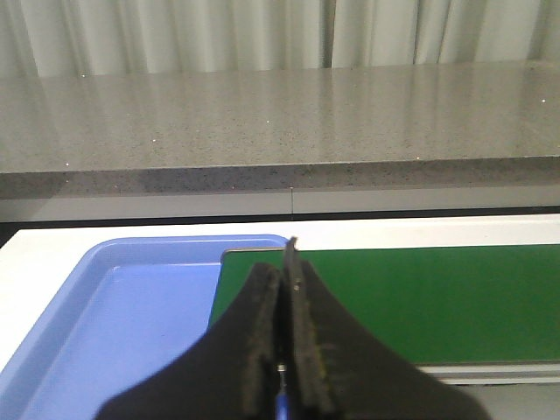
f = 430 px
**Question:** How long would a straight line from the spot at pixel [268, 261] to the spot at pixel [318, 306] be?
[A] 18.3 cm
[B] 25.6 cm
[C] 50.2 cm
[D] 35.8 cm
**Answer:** D

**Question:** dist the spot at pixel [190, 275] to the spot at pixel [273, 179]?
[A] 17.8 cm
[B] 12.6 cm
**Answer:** A

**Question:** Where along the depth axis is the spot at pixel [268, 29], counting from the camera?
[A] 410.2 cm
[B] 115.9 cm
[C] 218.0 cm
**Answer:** B

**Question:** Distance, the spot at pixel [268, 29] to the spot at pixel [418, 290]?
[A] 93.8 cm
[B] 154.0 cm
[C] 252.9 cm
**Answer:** A

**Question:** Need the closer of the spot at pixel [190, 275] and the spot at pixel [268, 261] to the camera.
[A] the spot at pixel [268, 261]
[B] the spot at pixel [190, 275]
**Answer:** A

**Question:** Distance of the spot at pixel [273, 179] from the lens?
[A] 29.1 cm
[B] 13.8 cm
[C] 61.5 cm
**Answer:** C

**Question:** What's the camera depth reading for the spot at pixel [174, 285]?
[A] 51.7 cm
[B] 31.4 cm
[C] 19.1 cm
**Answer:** A

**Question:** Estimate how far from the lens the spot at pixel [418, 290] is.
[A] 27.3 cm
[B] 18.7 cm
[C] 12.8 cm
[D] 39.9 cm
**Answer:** D

